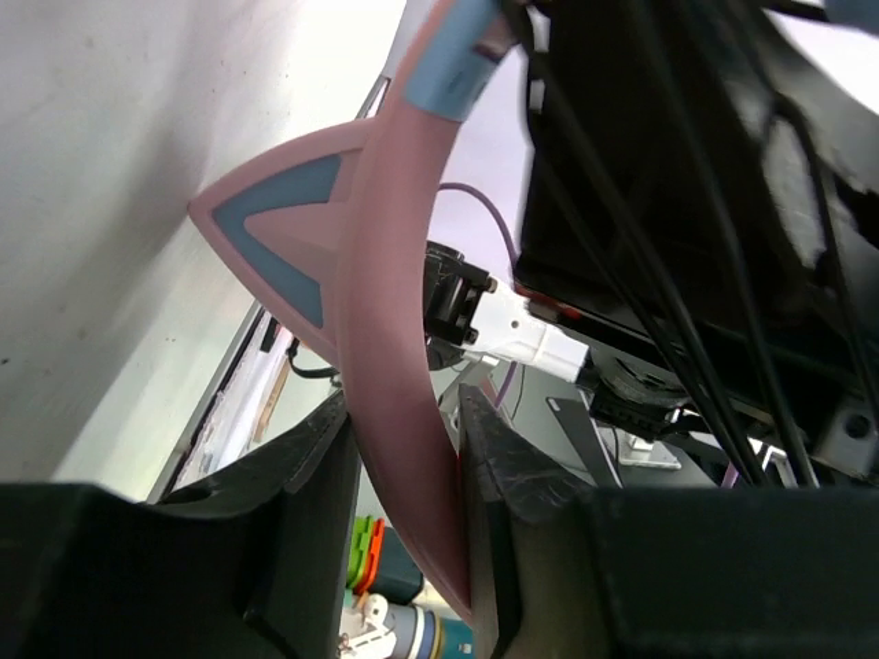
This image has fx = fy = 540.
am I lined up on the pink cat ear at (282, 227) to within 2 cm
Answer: no
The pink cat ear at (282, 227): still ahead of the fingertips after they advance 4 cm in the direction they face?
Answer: no
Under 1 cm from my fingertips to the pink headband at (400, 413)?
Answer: no
